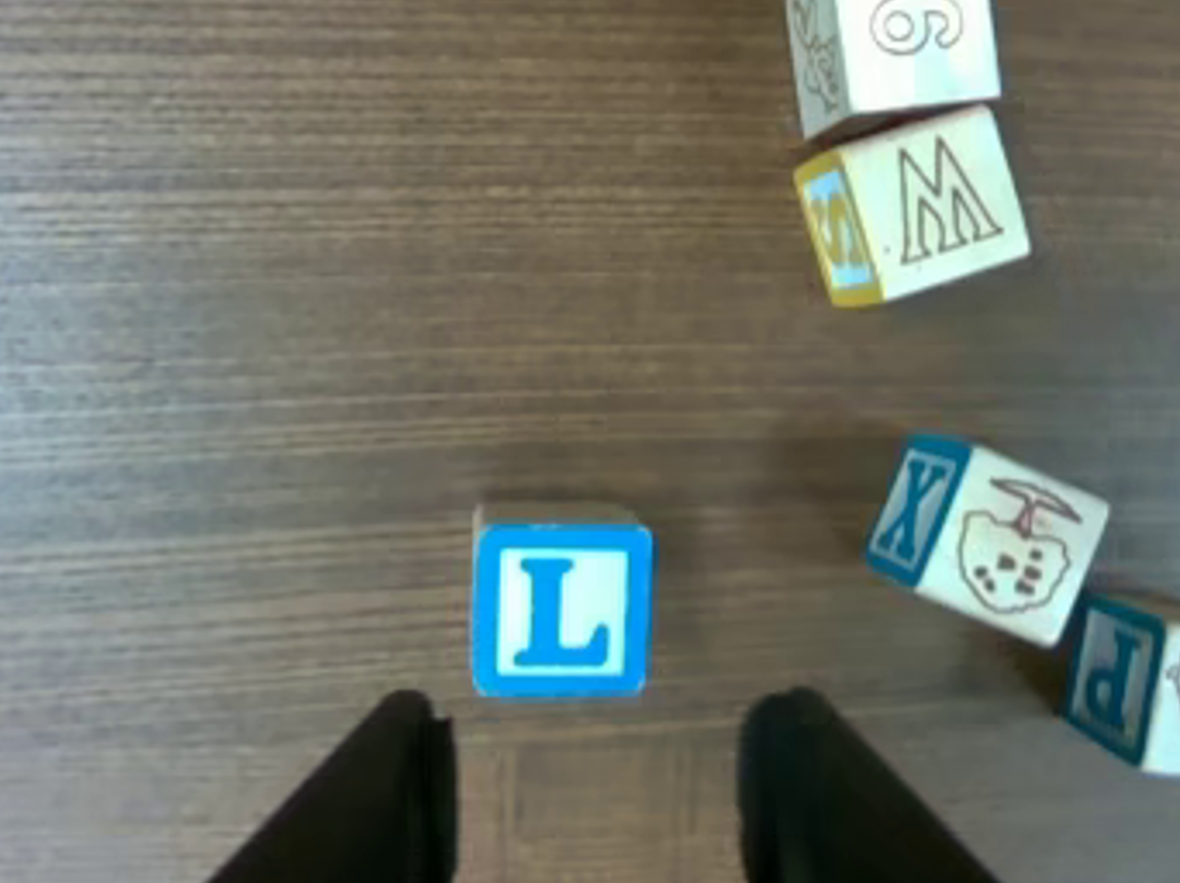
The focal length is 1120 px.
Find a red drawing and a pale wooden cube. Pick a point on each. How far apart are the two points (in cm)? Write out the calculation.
Red drawing: at (1012, 553), depth ≈ 20.8 cm
Pale wooden cube: at (891, 5), depth ≈ 20.5 cm
Offset in the image plane ≈ 10.4 cm
Depth offset = 20.8 - 20.5 = 0.3 cm
Total distance = √(offset in the image plane² + depth offset²) = √(10.4² + 0.3²) = 10.4 cm
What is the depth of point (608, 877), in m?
0.231
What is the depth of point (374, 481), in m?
0.224
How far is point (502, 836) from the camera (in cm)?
22.8
